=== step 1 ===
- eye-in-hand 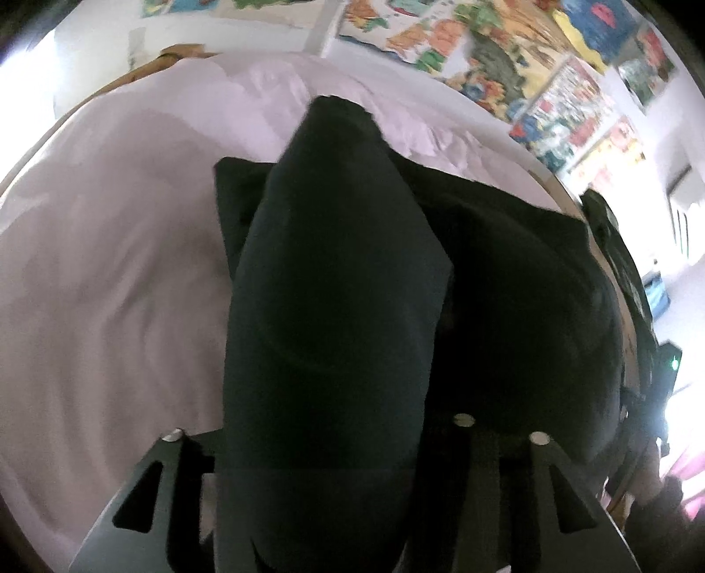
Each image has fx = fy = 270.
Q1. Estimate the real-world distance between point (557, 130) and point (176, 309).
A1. 96.6 cm

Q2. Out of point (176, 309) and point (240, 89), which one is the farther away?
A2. Point (240, 89)

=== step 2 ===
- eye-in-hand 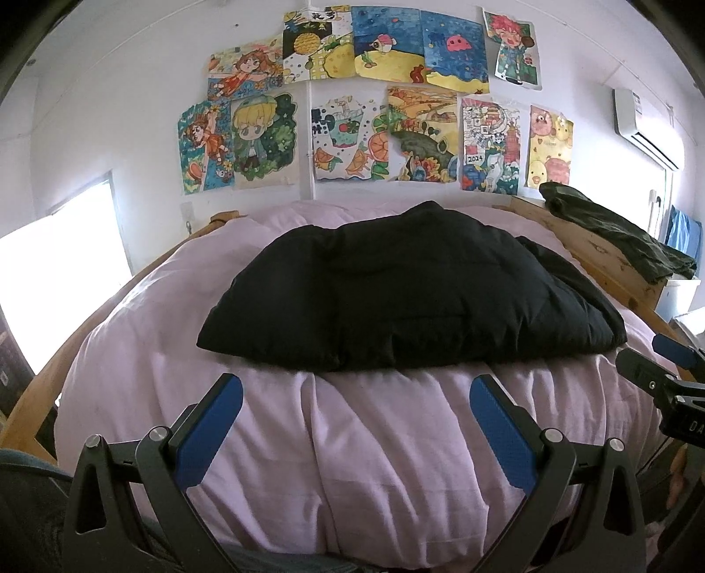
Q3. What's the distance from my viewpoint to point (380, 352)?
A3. 22.4 cm

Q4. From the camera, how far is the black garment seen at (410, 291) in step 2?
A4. 23.8 cm

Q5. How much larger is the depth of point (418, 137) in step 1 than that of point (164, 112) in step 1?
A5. 27.6 cm

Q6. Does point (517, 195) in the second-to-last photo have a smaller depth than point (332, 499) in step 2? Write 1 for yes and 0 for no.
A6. 0

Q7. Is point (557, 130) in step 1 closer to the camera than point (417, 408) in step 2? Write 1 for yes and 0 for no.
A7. 0

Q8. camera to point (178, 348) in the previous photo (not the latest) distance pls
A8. 13.0 cm

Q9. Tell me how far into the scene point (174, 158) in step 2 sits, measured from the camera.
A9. 80.7 cm

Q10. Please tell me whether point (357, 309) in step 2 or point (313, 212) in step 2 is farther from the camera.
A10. Point (313, 212) in step 2

